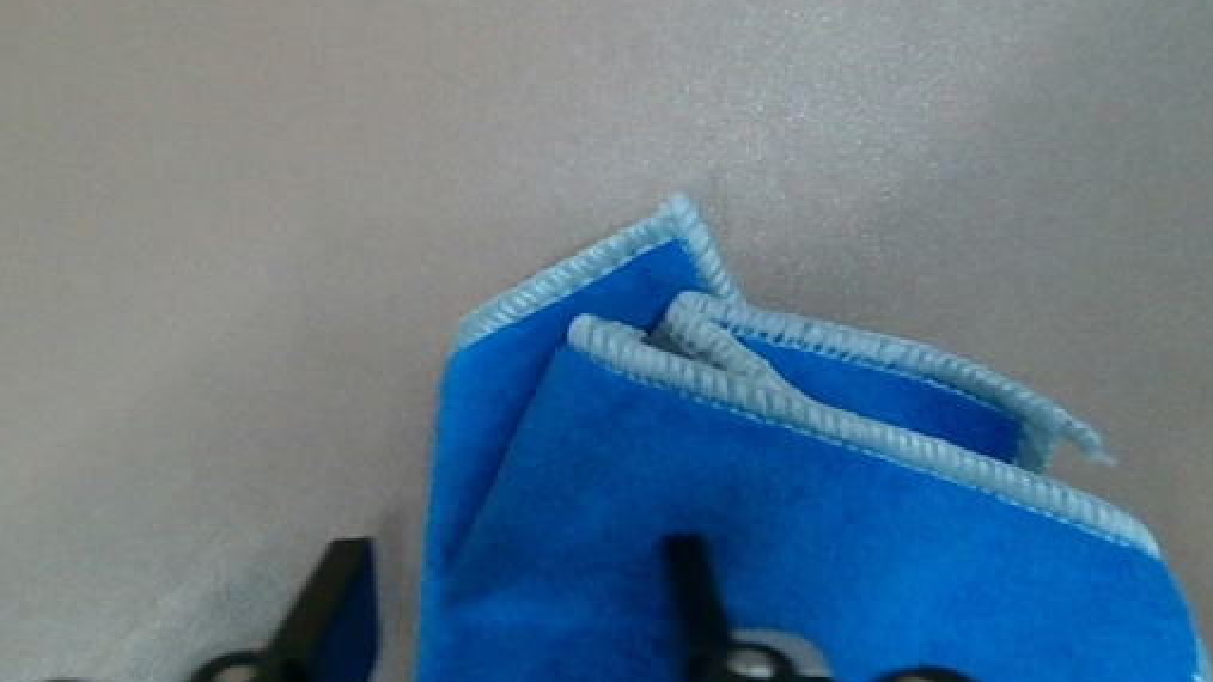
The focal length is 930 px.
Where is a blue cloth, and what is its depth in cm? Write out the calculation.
Position in the image: (874, 506)
Endpoints: (431, 504), (1111, 504)
Apparent span = 1111 - 431 = 680 px
Real span ~ 11.4 cm
Depth = focal length * real span / apparent span = 930 * 11.4 / 680 = 15.6 cm
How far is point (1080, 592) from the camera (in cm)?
14.9
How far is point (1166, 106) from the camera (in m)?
0.17
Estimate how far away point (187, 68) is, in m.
0.19
